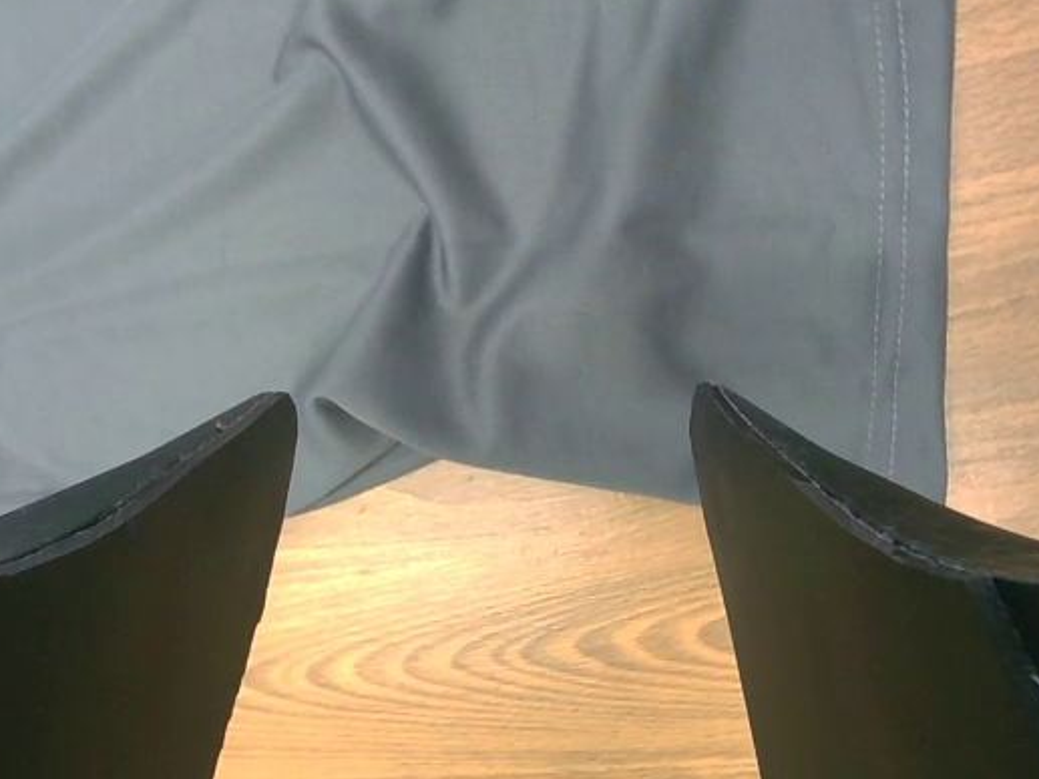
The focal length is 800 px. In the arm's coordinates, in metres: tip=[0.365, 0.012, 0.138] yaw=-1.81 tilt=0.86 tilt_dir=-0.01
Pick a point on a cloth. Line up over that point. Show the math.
Cloth: pixel (481, 137)
Going straight down, the gripper lands at: (593, 347)
Error right in the picture: about -0.035 m
Error up in the picture: about 0.069 m
Picture right, in the arm's axes = (cos(yaw), sin(yaw)) = (cos(-1.81), sin(-1.81)) = (-0.237, -0.972)
Picture up, in the arm's axes = (-sin(yaw), cos(yaw)) = (0.972, -0.237)
Move = error right * picture right + error up * picture up = -0.035 * (-0.237, -0.972) + 0.069 * (0.972, -0.237) = (0.075, 0.018) m
Goal = tip + move = (0.365, 0.012) + (0.075, 0.018) = (0.440, 0.030) m
Length of the move = sqrt(0.075^2 + 0.018^2) = 0.077 m
Already lined up (within 0.02 m)? 0.077 >= 0.02, so no
